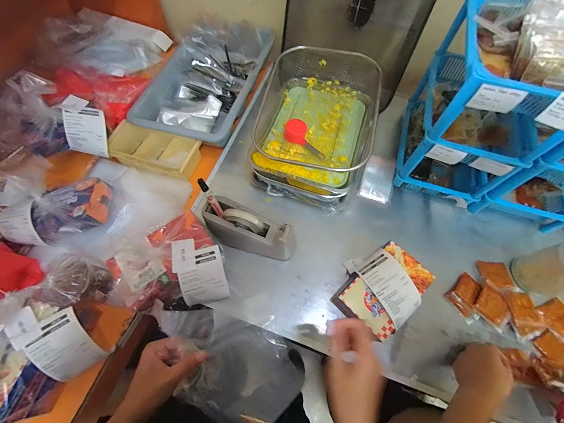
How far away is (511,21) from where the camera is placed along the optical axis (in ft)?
1.506

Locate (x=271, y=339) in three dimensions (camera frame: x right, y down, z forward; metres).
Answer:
(-0.021, 0.257, 0.511)

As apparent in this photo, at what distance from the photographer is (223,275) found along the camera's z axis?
472mm

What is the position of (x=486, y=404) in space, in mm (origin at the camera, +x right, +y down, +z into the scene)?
(296, 280, 368)

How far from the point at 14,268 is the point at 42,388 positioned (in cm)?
26.6

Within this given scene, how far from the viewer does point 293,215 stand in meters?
0.642

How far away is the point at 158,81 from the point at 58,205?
437 mm

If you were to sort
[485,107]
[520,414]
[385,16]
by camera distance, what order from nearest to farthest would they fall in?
[485,107] < [520,414] < [385,16]

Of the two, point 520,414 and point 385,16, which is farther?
point 385,16

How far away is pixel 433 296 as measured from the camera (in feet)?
1.812

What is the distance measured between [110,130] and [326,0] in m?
0.710

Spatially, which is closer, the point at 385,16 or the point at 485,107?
the point at 485,107

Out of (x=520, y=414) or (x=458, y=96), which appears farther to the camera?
(x=520, y=414)

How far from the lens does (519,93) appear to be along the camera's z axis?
0.370m

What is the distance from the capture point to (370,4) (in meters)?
0.704

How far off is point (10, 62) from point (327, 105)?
94.2cm

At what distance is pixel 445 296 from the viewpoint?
550 millimetres

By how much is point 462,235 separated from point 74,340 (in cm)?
84.7

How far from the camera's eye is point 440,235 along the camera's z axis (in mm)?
640

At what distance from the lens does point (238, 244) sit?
1.795 feet

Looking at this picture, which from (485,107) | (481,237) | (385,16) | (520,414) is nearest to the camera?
(485,107)

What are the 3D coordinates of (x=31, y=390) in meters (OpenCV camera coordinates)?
(-0.406, 0.290, 0.411)

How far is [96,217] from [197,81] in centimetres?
47.1
